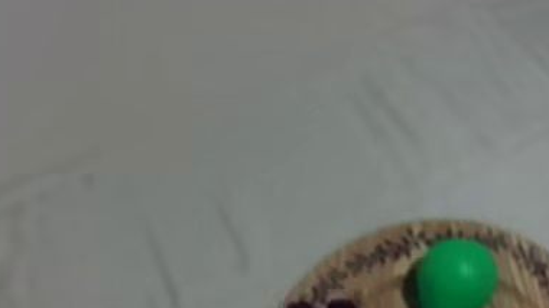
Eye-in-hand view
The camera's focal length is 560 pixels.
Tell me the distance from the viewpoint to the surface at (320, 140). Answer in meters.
0.651m

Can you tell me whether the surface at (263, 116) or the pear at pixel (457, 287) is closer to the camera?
the pear at pixel (457, 287)

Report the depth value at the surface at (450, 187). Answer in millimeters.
588mm

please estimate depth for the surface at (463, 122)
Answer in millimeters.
638mm

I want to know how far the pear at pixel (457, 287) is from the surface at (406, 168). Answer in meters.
0.183m

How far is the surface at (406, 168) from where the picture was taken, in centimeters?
61.3cm

